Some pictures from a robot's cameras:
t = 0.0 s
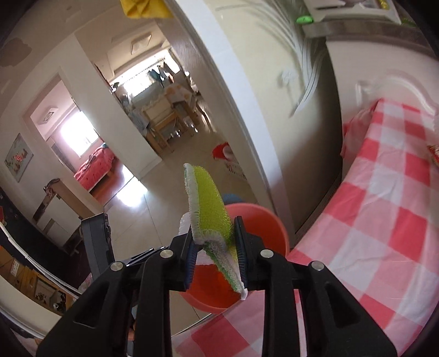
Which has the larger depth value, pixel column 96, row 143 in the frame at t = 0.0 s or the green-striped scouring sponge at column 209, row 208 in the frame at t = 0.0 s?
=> pixel column 96, row 143 in the frame at t = 0.0 s
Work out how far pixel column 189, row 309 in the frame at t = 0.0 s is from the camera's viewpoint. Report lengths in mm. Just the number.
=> 682
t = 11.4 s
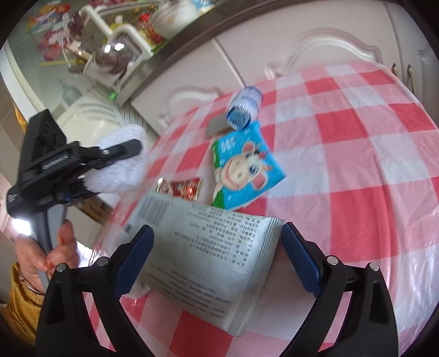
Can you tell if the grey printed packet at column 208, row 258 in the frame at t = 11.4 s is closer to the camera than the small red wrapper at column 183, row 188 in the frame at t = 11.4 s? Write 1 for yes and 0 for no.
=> 1
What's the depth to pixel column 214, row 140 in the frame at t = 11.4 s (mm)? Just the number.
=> 266
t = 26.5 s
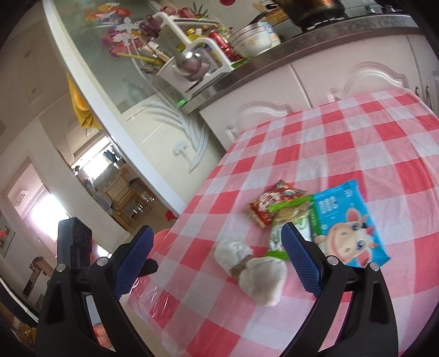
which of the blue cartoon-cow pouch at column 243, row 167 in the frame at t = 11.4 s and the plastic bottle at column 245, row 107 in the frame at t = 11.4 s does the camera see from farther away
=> plastic bottle
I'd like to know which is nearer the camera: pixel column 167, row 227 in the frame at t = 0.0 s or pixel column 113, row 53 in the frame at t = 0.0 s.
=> pixel column 167, row 227 in the frame at t = 0.0 s
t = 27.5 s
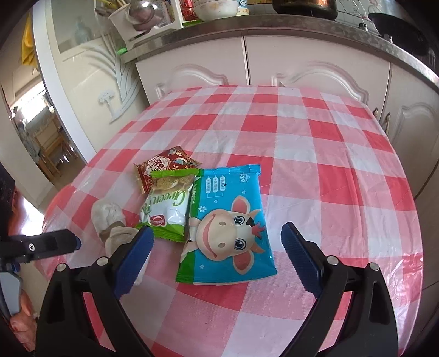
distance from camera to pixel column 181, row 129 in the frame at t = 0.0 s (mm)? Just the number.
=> 2381
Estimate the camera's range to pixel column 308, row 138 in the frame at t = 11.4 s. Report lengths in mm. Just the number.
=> 157
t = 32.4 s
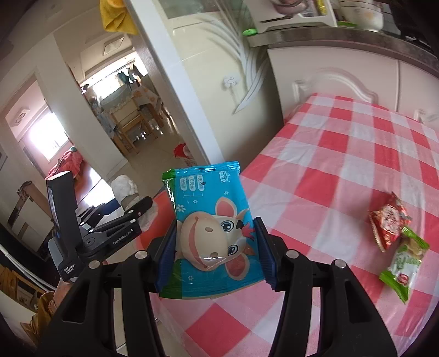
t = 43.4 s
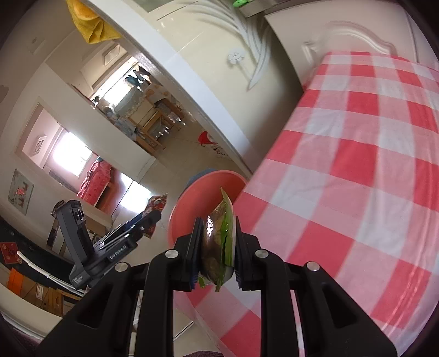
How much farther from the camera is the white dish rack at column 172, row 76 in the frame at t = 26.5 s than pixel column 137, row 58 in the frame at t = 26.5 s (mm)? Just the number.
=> 98
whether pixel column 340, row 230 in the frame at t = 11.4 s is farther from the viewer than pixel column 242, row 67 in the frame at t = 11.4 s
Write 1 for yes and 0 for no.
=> 0
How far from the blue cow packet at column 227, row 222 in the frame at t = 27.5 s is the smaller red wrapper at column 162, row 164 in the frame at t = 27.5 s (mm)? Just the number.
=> 116
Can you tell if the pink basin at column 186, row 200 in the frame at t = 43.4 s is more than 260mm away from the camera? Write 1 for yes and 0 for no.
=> 1
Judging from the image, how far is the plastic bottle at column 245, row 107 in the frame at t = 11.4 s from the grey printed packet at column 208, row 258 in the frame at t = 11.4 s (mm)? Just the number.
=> 175
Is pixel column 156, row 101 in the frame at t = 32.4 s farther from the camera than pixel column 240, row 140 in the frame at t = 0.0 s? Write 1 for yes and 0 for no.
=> 1
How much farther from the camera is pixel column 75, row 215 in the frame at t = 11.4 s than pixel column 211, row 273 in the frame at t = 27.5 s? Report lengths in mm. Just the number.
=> 1572
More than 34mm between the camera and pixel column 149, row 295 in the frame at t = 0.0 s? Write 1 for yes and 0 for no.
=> 1
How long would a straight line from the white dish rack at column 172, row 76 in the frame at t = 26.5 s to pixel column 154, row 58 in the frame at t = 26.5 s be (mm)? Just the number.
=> 97
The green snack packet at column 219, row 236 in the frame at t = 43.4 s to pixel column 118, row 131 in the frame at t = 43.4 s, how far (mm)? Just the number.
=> 2269
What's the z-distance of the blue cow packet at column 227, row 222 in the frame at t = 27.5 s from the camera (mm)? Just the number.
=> 133
